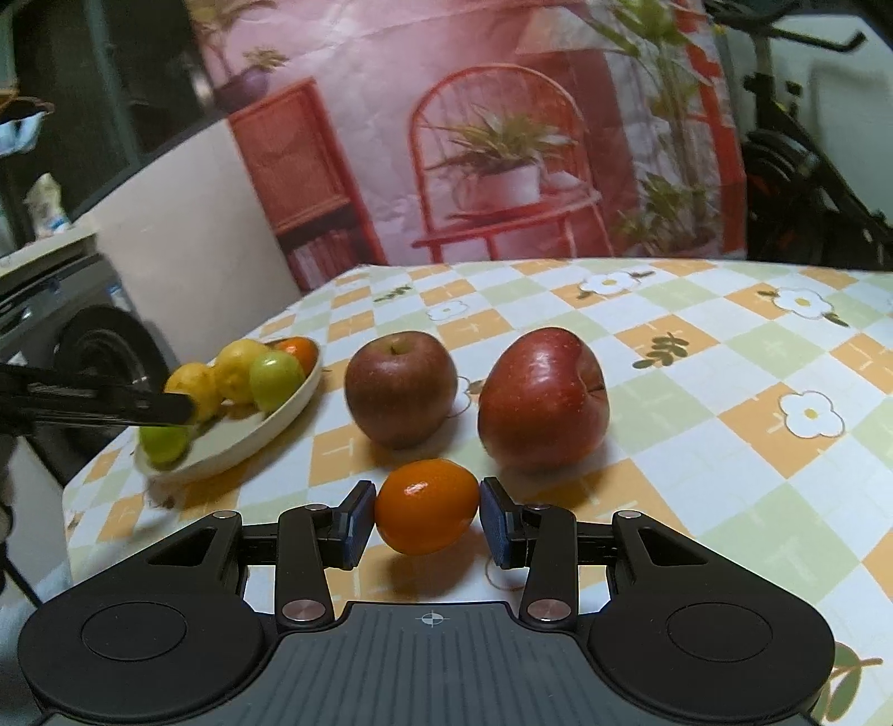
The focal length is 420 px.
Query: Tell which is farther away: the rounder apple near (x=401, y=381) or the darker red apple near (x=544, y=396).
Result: rounder apple
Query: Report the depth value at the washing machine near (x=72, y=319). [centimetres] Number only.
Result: 79.9
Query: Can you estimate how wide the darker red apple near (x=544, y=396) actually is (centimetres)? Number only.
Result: 5.7
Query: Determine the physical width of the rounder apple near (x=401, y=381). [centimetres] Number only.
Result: 6.2
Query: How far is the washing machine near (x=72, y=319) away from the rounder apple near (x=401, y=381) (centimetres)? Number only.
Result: 111.4
